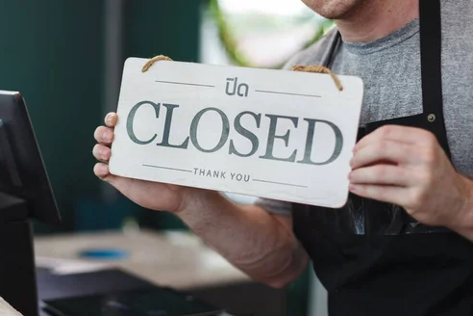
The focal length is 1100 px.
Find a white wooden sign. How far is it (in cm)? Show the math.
Location: (237, 129)
Opposite edges: (118, 118), (355, 141)
Size in pixels = sqrt((355 - 118)**2 + (141 - 118)**2) = 238 px
Real size ~ 29.5 cm
Depth = focal length * real size / size in pixels = 1100 * 29.5 / 238 = 136.3 cm
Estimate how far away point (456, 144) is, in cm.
143.5
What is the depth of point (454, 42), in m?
1.450
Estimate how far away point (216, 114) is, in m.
1.387
